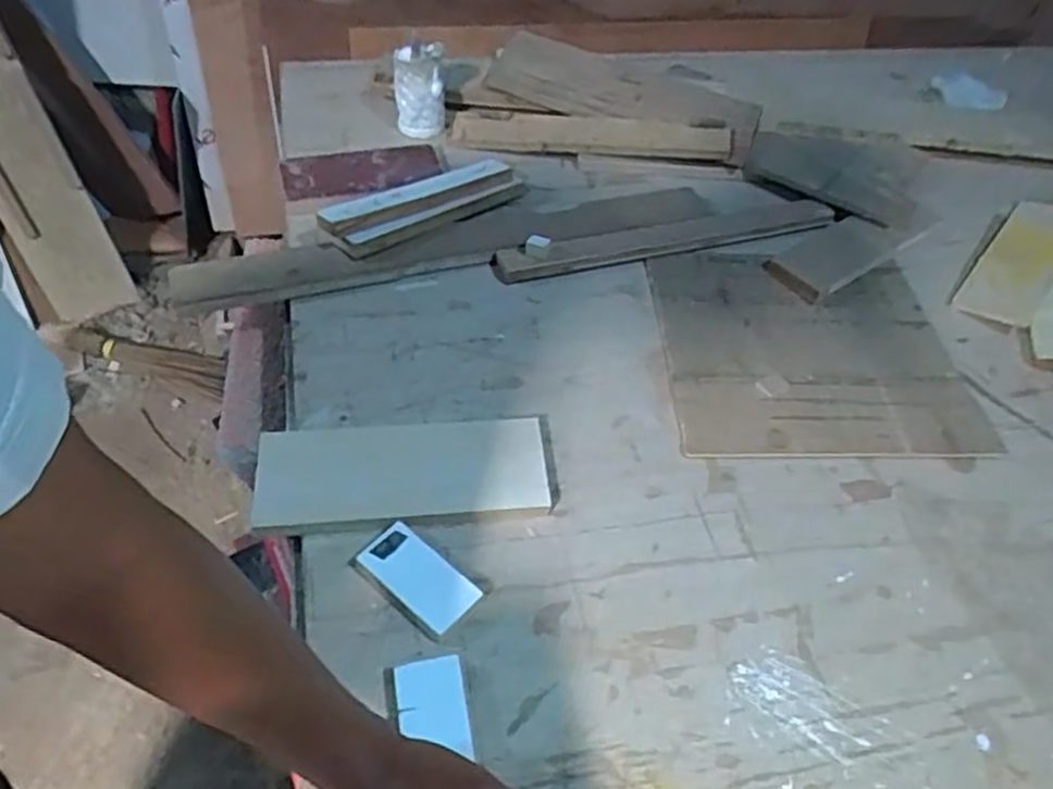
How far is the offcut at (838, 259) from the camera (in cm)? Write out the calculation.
Endpoints: (791, 291), (919, 215)
Real size ≈ 18.3 cm
Size in the image = √((919 - 791)² + (291 - 215)²) = 149 px
Focal length ≈ 770 px
Distance = focal length × real size / size in the image = 770 × 18.3 / 149 = 94.6 cm
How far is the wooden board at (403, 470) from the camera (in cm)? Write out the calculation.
Endpoints: (253, 488), (549, 466)
Real size ≈ 26.0 cm
Size in the image = √((549 - 253)² + (488 - 466)²) = 297 px
Distance = focal length × real size / size in the image = 770 × 26.0 / 297 = 67.4 cm
